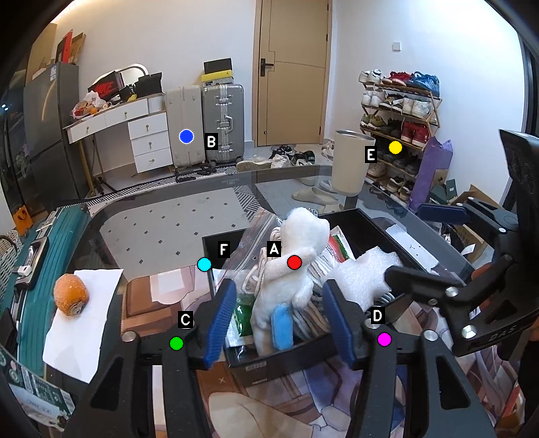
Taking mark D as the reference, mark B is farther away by 140.3 centimeters.
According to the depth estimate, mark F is 25.1 centimeters from the camera.
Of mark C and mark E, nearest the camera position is mark C.
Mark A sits 13.0 centimeters from the camera.
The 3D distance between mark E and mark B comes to 174.4 centimeters.
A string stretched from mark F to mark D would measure 23.1 centimeters.
